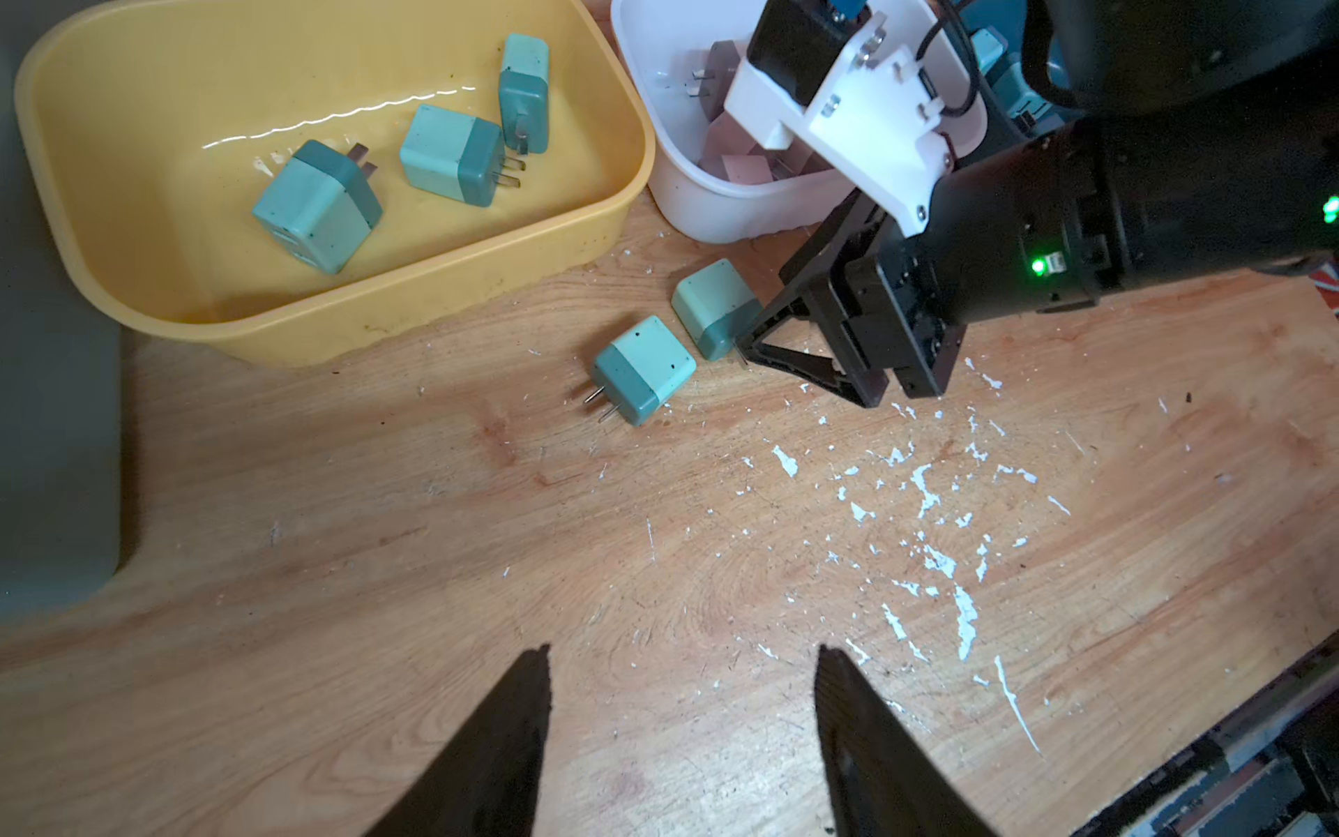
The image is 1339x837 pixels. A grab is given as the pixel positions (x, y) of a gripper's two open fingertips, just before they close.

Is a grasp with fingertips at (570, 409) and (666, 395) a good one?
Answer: No

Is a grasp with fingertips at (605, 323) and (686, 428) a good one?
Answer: Yes

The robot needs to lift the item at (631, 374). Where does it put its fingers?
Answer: [[598, 341], [672, 426]]

